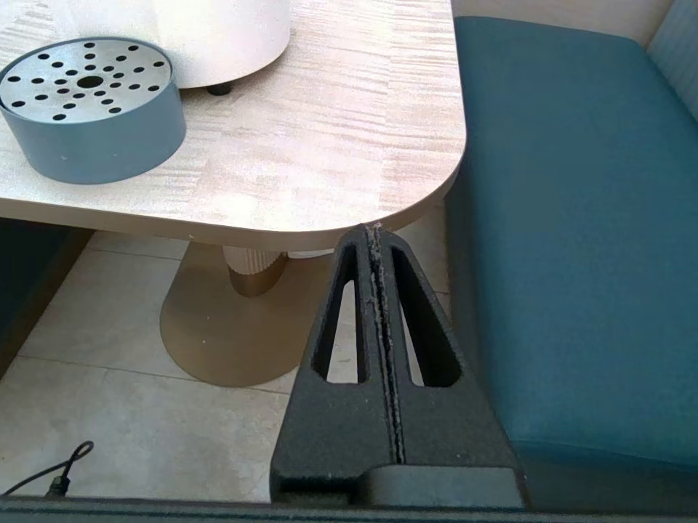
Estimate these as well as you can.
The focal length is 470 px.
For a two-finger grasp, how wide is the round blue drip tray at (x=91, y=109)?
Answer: Probably around 11.1 cm.
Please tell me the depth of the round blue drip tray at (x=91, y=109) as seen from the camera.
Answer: Its depth is about 30.2 cm.
